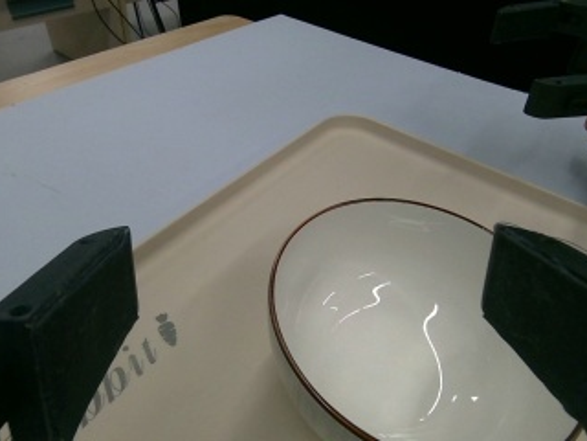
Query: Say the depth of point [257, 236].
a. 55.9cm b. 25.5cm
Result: b.
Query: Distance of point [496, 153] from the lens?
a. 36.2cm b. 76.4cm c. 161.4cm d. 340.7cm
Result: a.
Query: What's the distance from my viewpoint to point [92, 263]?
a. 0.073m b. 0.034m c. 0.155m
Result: a.
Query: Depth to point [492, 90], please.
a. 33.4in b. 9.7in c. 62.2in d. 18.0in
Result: d.
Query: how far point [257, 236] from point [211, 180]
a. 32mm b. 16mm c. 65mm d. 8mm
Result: c.
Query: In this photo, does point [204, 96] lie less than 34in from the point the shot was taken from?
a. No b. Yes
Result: b.
